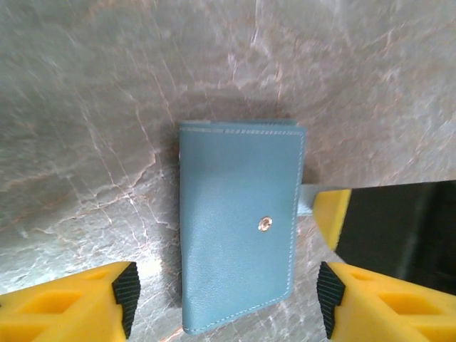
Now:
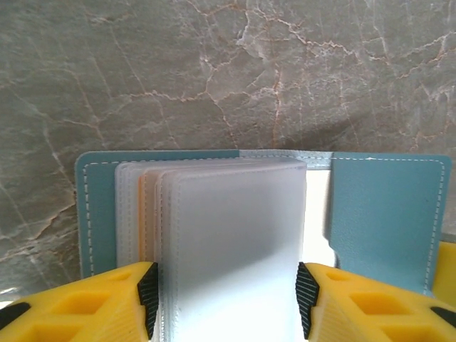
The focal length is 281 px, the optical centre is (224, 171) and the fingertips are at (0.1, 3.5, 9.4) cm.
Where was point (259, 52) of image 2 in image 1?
[265, 51]
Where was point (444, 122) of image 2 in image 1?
[394, 96]
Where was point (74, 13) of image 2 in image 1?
[152, 31]
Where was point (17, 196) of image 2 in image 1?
[121, 157]
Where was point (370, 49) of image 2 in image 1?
[338, 44]
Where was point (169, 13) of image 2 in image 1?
[208, 27]
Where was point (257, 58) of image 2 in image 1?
[264, 55]
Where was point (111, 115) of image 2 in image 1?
[175, 99]
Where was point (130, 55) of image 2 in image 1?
[185, 57]
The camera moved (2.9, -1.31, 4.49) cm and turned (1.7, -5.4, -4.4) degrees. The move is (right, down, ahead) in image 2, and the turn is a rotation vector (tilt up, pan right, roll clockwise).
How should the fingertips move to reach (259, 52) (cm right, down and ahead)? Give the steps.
In image 1: (265, 51)
Lens distortion: small
Corrected for the turn = (265, 51) rotated by (-1.7, 5.4, 4.4) degrees = (301, 63)
Parallax in x = 301 - 259 = 42 px
Pixels from centre = 301 - 224 = 77 px
Depth = (focal length * move right - pixels from centre * move ahead) / parallax = (281 * 2.9 - 77 * 4.49) / 42 = (814.9 - 345.73) / 42 = 469.17 / 42 = 11.2 cm
Right of the camera = (x - centre x) * depth / focal length = (259 - 224) * 11.2 / 281 = 1.4 cm
Down from the camera = (y - centre y) * depth / focal length = (52 - 171) * 11.2 / 281 = -4.7 cm
Offset = (right, down, depth) - fingertips = (1.4, -4.7, 11.2) - (0.1, 3.5, 9.4) = (1.3, -8.2, 1.8) cm
If I closed now, would that point be between the fingertips? no
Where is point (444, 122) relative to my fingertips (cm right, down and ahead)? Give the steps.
In image 1: (394, 96)
Lens distortion: small
Corrected for the turn = (394, 96) rotated by (-1.7, 5.4, 4.4) degrees = (436, 115)
Parallax in x = 436 - 444 = -8 px, too small to triangulate
Estimated depth ≈ 18.1 cm
Right of the camera ≈ 14.4 cm
Down from the camera ≈ -3.2 cm
Offset = (right, down, depth) - fingertips = (14.4, -3.2, 18.1) - (0.1, 3.5, 9.4) = (14.3, -6.7, 8.7) cm
If I closed now, would that point be between the fingertips? no
